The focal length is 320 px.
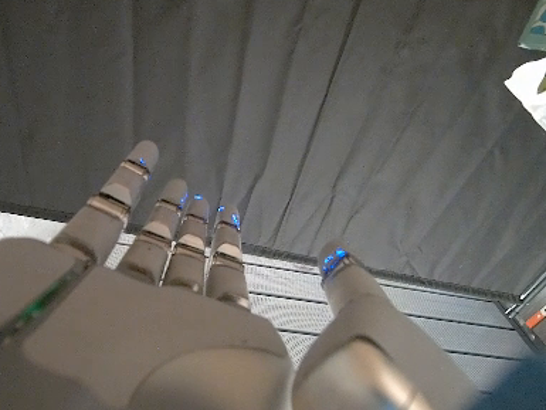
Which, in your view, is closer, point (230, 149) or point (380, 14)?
point (380, 14)

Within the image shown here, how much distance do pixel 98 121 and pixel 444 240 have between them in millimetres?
875

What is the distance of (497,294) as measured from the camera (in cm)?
102.2

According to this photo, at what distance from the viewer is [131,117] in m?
0.609

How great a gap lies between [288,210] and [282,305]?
2.051 ft

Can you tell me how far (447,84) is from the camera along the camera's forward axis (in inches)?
26.41

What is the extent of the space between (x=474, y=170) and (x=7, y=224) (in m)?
1.340

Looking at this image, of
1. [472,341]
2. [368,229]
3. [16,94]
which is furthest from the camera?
[472,341]

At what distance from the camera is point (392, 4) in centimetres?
58.2

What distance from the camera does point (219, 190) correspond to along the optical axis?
2.370 ft

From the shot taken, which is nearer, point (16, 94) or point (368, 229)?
point (16, 94)

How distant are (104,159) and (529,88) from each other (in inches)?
26.64

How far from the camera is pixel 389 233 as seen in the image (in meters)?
0.856

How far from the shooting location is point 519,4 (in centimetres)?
61.6

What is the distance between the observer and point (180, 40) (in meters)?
0.554

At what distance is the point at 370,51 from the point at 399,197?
1.075 ft

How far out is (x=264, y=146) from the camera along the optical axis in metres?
0.682

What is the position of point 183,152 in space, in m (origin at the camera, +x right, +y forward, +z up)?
(-0.194, 0.662, 0.104)

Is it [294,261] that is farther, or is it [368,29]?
[294,261]

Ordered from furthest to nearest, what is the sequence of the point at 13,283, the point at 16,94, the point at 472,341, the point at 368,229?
the point at 472,341
the point at 368,229
the point at 16,94
the point at 13,283

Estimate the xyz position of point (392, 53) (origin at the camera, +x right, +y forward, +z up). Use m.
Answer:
(0.214, 0.623, 0.258)

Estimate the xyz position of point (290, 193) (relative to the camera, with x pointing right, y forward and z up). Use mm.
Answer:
(35, 753, 24)

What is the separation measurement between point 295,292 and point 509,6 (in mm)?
970
